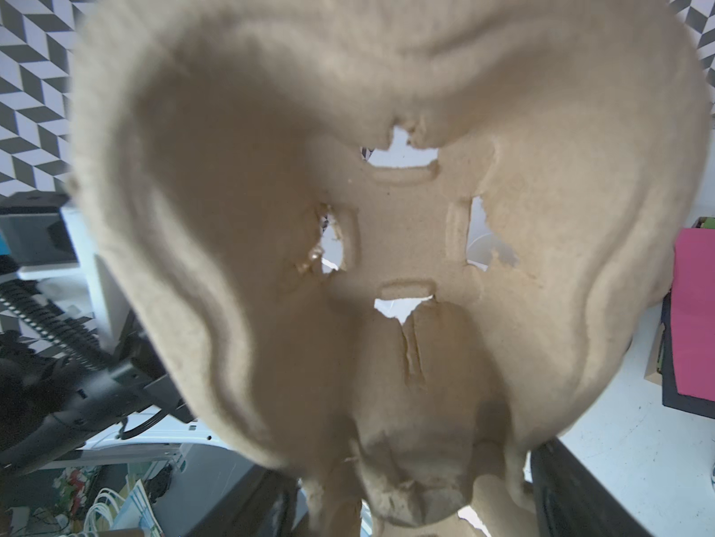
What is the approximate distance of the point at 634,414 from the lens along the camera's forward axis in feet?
1.098

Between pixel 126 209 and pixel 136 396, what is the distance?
22.0cm

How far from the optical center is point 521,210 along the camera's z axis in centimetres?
6.6

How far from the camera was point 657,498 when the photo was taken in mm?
295

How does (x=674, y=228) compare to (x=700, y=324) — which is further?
(x=700, y=324)

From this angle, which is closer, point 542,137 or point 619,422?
point 542,137

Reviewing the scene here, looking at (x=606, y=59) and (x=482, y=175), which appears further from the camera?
(x=482, y=175)

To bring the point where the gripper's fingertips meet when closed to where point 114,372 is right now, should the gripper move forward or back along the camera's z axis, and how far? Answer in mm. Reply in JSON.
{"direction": "forward", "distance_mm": 117}

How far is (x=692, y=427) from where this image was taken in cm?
30.0

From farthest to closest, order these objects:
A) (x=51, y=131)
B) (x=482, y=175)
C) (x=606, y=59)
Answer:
(x=51, y=131), (x=482, y=175), (x=606, y=59)

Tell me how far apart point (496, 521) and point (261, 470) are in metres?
0.055

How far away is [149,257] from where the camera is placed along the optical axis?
53 mm

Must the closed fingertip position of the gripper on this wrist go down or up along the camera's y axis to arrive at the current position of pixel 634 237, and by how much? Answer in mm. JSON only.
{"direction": "up", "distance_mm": 59}

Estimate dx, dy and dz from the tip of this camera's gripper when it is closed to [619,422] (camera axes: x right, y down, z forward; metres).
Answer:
(0.327, 0.133, 0.248)

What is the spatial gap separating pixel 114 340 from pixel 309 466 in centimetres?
20.1

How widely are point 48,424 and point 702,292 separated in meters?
0.623

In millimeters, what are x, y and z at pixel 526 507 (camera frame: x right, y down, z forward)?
(37, 50, 60)

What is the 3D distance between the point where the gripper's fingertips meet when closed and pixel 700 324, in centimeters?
44.4

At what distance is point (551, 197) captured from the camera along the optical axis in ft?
0.189

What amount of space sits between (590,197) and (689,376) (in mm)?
425

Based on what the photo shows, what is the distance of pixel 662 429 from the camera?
0.314 metres

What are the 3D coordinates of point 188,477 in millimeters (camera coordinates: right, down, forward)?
(-346, 408, 668)

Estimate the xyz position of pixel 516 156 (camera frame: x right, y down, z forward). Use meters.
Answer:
(0.034, -0.023, 0.061)

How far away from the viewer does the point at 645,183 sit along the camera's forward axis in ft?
0.146

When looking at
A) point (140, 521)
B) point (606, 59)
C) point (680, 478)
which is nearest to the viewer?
point (606, 59)

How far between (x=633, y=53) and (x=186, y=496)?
2.816 ft

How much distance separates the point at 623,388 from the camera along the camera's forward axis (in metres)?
0.350
